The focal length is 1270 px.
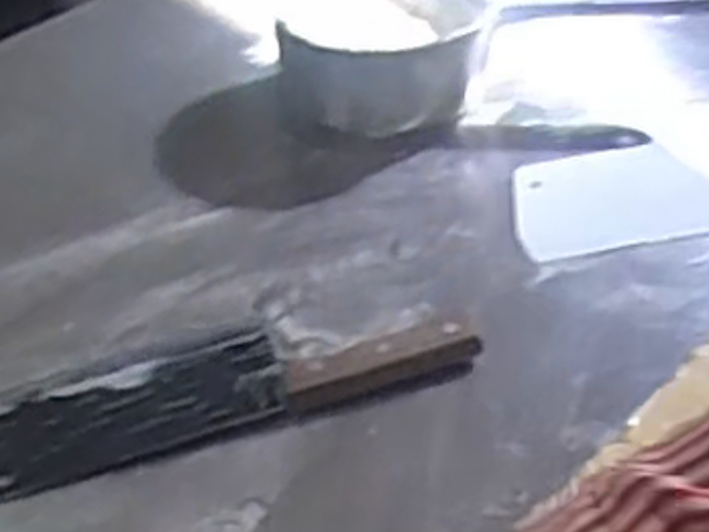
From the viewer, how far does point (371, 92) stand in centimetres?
89.3

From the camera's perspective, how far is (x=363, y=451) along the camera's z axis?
0.680 metres

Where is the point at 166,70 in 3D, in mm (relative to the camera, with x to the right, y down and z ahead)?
(-152, -158, 1046)

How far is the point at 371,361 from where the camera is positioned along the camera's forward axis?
0.718m

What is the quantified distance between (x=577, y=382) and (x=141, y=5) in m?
0.516

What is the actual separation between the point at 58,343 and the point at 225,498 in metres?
0.169

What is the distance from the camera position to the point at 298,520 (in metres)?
0.642

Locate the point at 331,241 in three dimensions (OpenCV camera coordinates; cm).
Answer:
(-1.5, -1.6, 83.0)

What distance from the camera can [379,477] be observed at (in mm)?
663

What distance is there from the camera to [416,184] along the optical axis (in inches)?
34.50

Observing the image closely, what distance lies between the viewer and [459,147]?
0.912 meters

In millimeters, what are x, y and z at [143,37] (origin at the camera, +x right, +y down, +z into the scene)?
(-169, -183, 1041)

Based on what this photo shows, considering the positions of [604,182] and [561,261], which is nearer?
[561,261]

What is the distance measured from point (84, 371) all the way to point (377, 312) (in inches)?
6.93

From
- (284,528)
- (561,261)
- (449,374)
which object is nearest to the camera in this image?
(284,528)

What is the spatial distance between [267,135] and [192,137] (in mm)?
55

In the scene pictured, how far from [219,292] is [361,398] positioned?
136 millimetres

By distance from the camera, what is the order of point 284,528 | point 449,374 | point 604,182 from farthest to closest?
point 604,182 → point 449,374 → point 284,528

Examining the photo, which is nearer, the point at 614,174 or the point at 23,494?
the point at 23,494

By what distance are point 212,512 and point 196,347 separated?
0.125 m

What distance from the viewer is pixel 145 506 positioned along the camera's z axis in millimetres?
661

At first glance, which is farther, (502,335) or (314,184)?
(314,184)

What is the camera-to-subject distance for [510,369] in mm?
721
